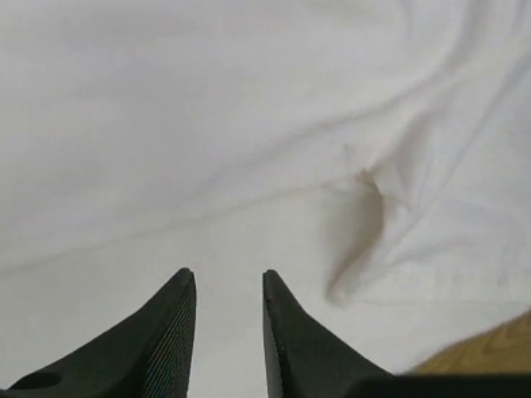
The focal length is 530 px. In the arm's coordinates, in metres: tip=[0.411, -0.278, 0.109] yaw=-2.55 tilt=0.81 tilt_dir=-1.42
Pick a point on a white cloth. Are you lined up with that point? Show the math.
White cloth: at (458, 60)
Going straight down, the gripper lands at: (149, 228)
Gap right in the picture ≈ 0.159 m
Gap up in the picture ≈ 0.077 m
Picture right, in the arm's axes = (cos(yaw), sin(yaw)) = (cos(-2.55), sin(-2.55)) = (-0.830, -0.558)
Picture up, in the arm's axes = (-sin(yaw), cos(yaw)) = (0.558, -0.830)
Move = gap right × picture right + gap up × picture up = 0.159 × (-0.830, -0.558) + 0.077 × (0.558, -0.830) = (-0.089, -0.153) m
New position = tip + move = (0.411, -0.278) + (-0.089, -0.153) = (0.322, -0.431) m
Distance to move = √((-0.089)² + (-0.153)²) = 0.177 m
Lined up (within 0.02 m)? 0.177 ≥ 0.02, so no
